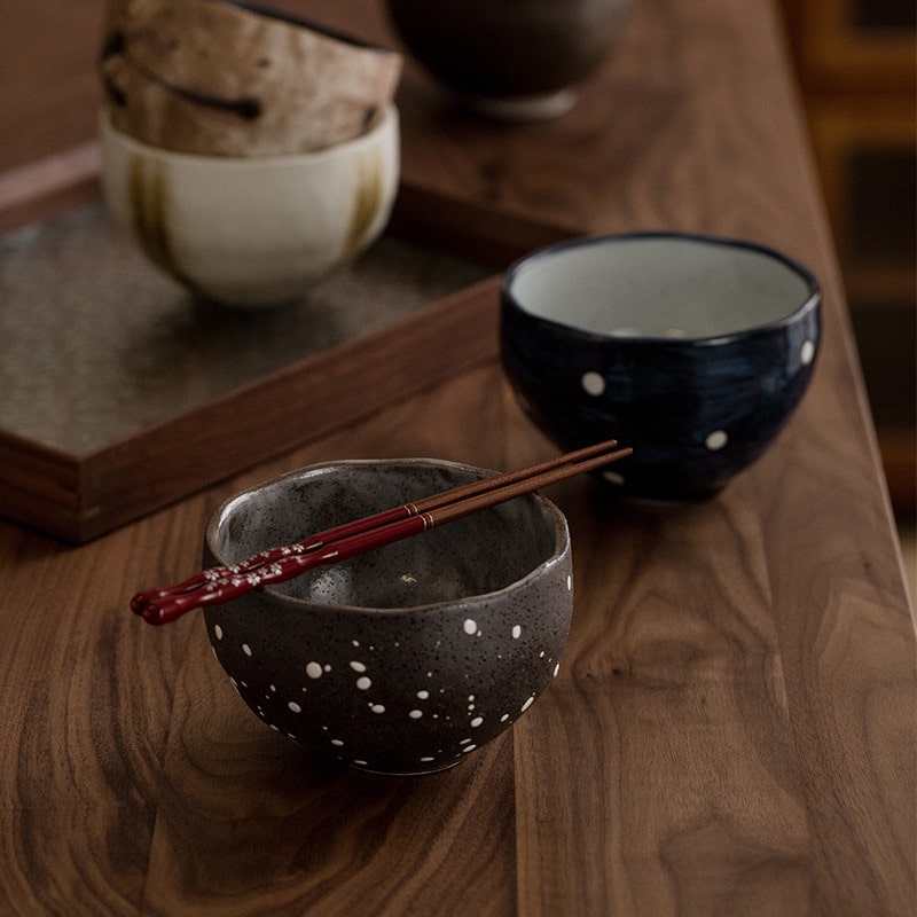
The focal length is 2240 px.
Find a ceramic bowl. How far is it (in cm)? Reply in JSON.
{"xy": [393, 617], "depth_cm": 71.2}
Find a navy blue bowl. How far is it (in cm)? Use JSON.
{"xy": [661, 352], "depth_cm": 88.8}
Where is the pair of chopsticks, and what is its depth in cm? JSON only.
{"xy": [365, 535], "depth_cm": 75.5}
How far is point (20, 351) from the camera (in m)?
1.08
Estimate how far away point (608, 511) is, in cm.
95.7
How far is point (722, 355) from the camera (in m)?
0.89
